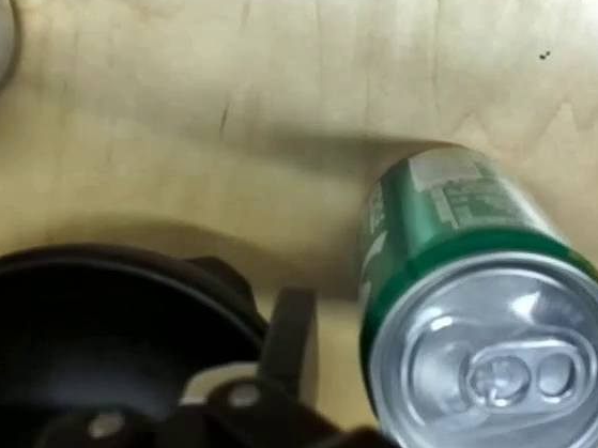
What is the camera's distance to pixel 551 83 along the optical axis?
9.10 inches

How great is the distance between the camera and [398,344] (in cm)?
15.5

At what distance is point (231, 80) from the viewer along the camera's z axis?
241mm

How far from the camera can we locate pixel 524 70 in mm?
231

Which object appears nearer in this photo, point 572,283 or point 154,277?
point 572,283

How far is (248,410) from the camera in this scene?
11.3 cm

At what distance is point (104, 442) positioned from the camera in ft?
0.349

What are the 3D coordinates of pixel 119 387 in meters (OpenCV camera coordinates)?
(-0.051, 0.047, 0.231)

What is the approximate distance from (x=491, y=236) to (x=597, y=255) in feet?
0.353

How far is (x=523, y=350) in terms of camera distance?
153mm

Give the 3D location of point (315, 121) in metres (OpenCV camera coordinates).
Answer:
(0.005, -0.032, 0.242)

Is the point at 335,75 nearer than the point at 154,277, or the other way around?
the point at 154,277

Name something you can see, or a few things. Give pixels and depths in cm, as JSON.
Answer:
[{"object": "green can", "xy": [506, 375], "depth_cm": 15.4}, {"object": "black bowl", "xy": [42, 353], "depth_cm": 22.7}]

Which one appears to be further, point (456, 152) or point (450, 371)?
point (456, 152)

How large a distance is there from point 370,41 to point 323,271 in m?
0.074

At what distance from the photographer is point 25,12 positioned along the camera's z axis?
9.51 inches

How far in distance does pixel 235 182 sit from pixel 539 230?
0.115 m

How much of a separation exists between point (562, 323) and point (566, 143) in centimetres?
10.1
